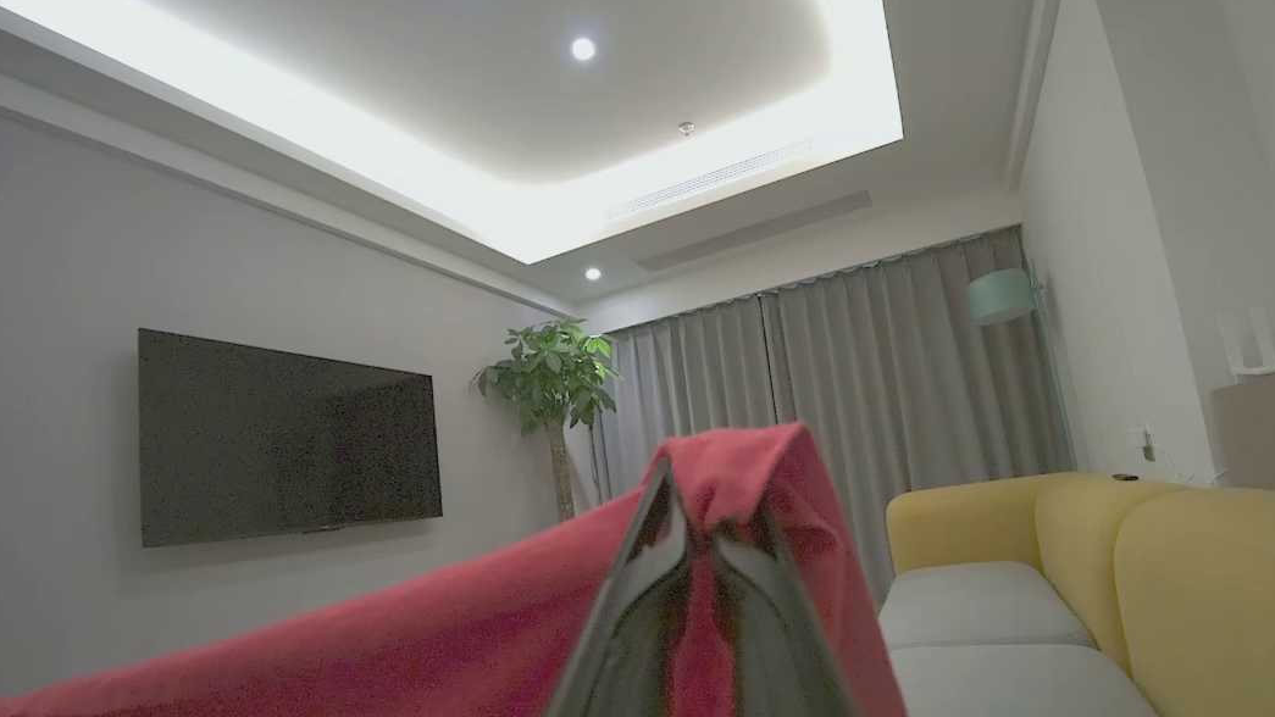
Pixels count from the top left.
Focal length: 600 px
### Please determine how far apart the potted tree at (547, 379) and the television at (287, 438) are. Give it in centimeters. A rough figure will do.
Approximately 143 centimeters.

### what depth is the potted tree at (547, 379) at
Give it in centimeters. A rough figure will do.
Approximately 352 centimeters.

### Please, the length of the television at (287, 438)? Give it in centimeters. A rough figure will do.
Approximately 117 centimeters.

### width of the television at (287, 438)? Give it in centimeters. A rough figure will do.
Approximately 72 centimeters.

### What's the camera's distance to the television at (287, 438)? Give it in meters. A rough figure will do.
Approximately 2.33 meters.

